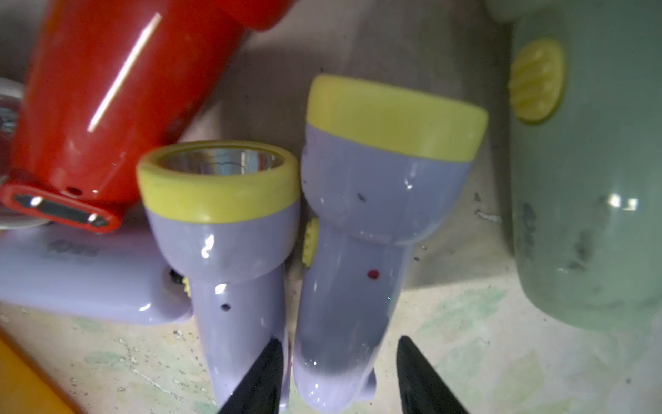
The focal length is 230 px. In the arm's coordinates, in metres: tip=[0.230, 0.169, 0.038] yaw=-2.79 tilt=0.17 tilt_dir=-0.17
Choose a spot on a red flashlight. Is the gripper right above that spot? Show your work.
Red flashlight: at (129, 61)
Where the gripper would land: (335, 347)
Error right in the picture: about -0.052 m
Error up in the picture: about 0.094 m
Picture right, in the arm's axes = (cos(yaw), sin(yaw)) = (cos(-2.79), sin(-2.79)) = (-0.939, -0.344)
Picture up, in the arm's axes = (-sin(yaw), cos(yaw)) = (0.344, -0.939)
Move = error right * picture right + error up * picture up = -0.052 * (-0.939, -0.344) + 0.094 * (0.344, -0.939) = (0.081, -0.070) m
New position = tip + move = (0.230, 0.169) + (0.081, -0.070) = (0.311, 0.099) m
Distance to move = sqrt(0.081^2 + (-0.070)^2) = 0.107 m
Lined up (within 0.02 m)? 0.107 >= 0.02, so no
